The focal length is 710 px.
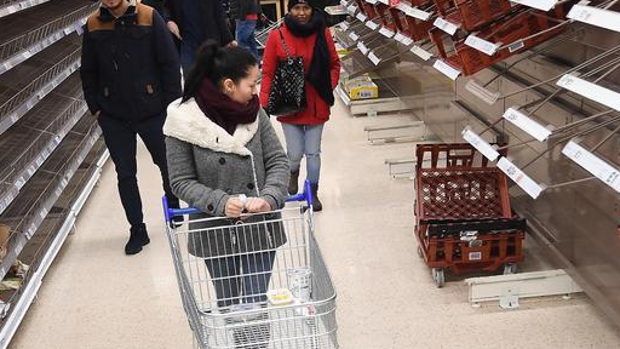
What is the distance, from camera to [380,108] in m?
8.34

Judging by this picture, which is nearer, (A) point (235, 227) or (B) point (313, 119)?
(A) point (235, 227)

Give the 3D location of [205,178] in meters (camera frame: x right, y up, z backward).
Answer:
(-0.45, -0.02, -3.04)

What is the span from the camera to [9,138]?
5.57 m

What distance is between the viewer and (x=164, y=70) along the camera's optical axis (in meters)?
4.65

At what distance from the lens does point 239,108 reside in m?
2.90

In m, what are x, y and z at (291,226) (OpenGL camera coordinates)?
(-0.11, -0.31, -4.19)

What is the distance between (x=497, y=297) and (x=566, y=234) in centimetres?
62

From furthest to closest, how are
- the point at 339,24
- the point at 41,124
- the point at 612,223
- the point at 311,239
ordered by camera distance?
the point at 339,24 → the point at 41,124 → the point at 612,223 → the point at 311,239

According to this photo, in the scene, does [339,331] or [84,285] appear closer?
[339,331]

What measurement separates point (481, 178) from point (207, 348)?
102 inches

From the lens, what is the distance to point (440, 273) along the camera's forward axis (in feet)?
13.6

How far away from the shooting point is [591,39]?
3.83 metres

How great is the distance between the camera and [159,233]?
5.32 meters

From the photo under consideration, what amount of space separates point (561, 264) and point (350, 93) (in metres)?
4.81

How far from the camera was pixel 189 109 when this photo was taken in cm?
291

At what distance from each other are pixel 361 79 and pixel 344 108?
569 millimetres

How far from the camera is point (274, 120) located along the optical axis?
21.1 ft

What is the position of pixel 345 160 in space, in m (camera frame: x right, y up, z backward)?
(0.33, 0.13, -6.70)

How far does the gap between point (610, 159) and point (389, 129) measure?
13.2 ft

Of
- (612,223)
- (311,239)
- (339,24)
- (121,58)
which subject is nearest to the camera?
(311,239)

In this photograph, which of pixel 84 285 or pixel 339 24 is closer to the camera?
pixel 84 285

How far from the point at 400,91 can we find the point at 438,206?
4020 millimetres
